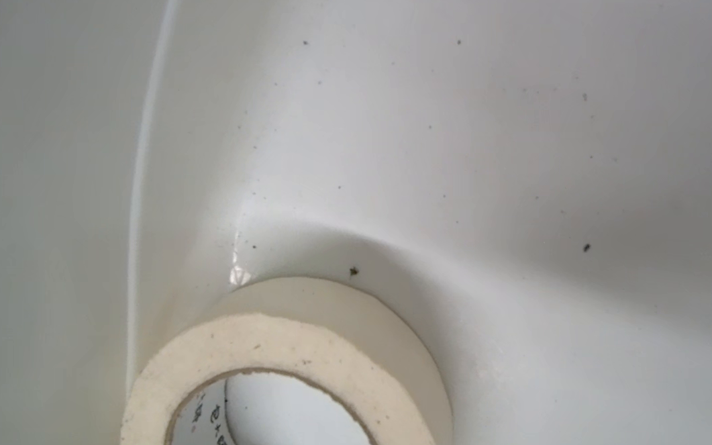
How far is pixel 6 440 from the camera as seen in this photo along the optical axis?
14.8 centimetres

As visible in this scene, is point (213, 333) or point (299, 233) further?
point (299, 233)

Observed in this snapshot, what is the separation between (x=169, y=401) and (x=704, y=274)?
0.184 metres

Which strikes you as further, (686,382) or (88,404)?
(88,404)

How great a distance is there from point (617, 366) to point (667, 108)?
0.274 ft

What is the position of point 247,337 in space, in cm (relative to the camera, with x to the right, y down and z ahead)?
(-3.3, 3.4, 14.6)

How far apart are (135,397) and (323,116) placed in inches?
4.37

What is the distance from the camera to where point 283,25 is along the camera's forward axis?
15.7 centimetres

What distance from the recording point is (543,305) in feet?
0.508

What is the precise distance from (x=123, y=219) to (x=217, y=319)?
43 millimetres

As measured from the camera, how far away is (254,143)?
0.169m

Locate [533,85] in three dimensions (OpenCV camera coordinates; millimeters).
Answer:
(59, -42, 144)

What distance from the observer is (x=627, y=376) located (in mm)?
150

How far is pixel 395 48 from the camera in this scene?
6.00 inches

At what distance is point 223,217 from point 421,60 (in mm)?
89

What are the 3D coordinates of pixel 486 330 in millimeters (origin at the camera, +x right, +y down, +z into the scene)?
(48, 37, 162)

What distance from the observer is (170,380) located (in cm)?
15.8

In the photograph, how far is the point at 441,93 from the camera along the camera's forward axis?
151mm

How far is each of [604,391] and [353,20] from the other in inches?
5.89

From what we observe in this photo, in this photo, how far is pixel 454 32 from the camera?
0.147m
